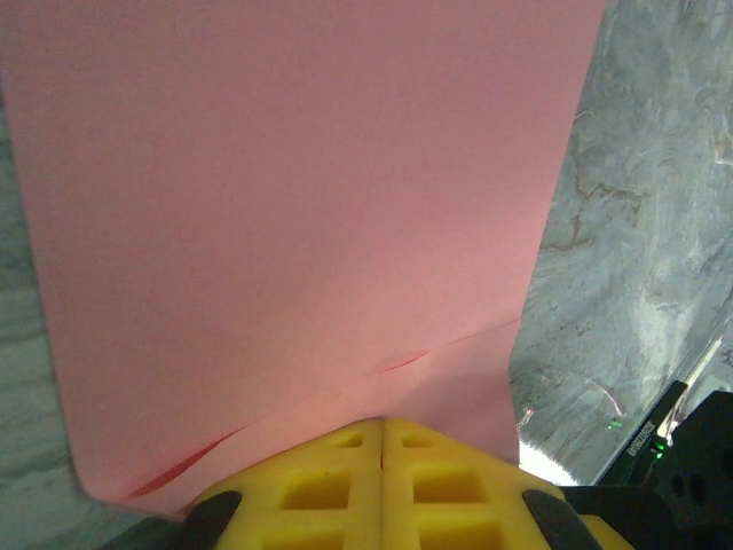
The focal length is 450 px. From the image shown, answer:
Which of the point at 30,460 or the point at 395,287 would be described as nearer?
the point at 30,460

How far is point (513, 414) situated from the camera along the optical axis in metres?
0.138

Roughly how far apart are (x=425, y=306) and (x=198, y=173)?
0.053 m

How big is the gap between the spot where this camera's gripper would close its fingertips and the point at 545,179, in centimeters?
7.3

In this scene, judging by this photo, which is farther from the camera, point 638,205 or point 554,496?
point 638,205

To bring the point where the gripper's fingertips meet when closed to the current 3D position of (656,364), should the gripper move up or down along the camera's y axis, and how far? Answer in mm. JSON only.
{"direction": "down", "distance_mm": 26}

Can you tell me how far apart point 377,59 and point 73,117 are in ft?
0.128

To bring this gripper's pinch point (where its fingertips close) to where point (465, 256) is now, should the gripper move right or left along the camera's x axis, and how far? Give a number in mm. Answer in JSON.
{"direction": "right", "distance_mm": 18}

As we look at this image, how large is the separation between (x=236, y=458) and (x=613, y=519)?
3.10 inches

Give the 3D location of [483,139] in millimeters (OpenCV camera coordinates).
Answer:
(22, -26, 86)

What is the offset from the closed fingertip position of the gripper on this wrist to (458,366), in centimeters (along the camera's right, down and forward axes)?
(1.9, -1.3, 1.5)

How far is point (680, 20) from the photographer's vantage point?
0.441ft

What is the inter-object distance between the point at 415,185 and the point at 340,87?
0.074 feet

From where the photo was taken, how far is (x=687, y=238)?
0.788ft

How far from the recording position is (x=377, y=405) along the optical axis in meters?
0.090

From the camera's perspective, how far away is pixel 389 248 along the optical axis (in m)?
0.078

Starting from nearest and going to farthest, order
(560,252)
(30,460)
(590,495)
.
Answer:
(30,460), (590,495), (560,252)

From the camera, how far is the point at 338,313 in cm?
7.4

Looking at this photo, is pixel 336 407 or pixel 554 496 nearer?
pixel 554 496

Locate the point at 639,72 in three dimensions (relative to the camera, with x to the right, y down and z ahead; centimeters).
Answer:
(7.6, -5.8, 12.6)

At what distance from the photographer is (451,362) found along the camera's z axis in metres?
0.105

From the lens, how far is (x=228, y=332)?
0.200 feet

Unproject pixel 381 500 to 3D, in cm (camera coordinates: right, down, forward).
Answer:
(0.1, 3.1, 6.2)

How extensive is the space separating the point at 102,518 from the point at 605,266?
161mm

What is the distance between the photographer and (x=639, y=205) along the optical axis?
0.164m

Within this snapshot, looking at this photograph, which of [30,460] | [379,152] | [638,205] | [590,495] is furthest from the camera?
[638,205]

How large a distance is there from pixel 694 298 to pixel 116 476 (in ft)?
1.223
